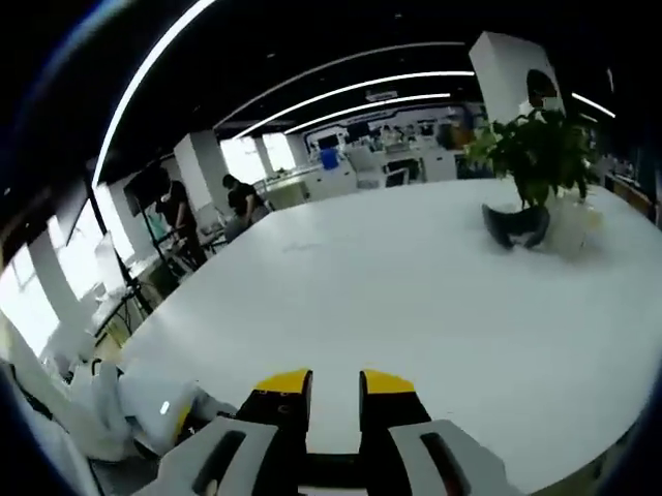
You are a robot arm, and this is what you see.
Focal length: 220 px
Say the depth of pixel (426,408). [metres] Reply in plain English.
I'd estimate 0.18 metres.
Which has the larger depth value, pixel (443,120) or pixel (212,185)? Reply in plain English.
Pixel (443,120) is deeper.
How far away from the viewer does pixel (276,280) sit (metres)? Reply in plain English.
It's roughly 0.54 metres from the lens.
Is pixel (288,146) at a shallower depth than pixel (433,190)? Write 1 for yes and 0 for no.
0
What's the distance between pixel (288,146) and pixel (212,185) (metres)? Reply in plain English.
My estimate is 2.77 metres.
Based on this photo, what's the distance between pixel (426,408) and pixel (443,120) (metres)? Reply in plain English.
About 5.59 metres apart.
distance camera pixel (401,120)
[metres] Reply in plain English.
I'd say 4.19 metres.
I want to know how far pixel (433,190) is from pixel (276,280). [metres] Reply in plain English.
The distance is about 0.75 metres.
